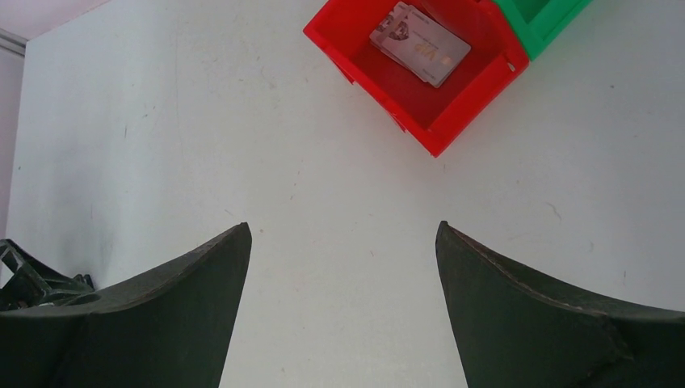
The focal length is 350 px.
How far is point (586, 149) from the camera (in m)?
0.31
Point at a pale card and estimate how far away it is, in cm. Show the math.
Position in the image: (421, 44)
Opposite edges: (403, 66), (435, 21)
Apparent size = sqrt((435 - 403)^2 + (66 - 21)^2) = 55 px
Real size: about 5.8 cm
Depth = focal length * real size / apparent size = 350 * 5.8 / 55 = 36.9 cm
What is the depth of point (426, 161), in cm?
36.3
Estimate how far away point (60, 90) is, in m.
0.65
